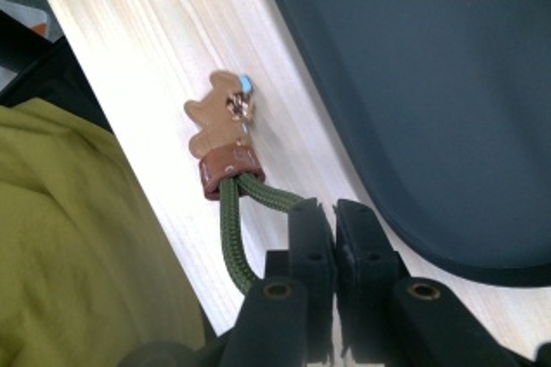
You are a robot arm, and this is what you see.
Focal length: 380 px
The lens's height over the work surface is 22 cm.
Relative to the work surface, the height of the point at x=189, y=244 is 0 cm.
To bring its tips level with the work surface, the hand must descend 11 cm.
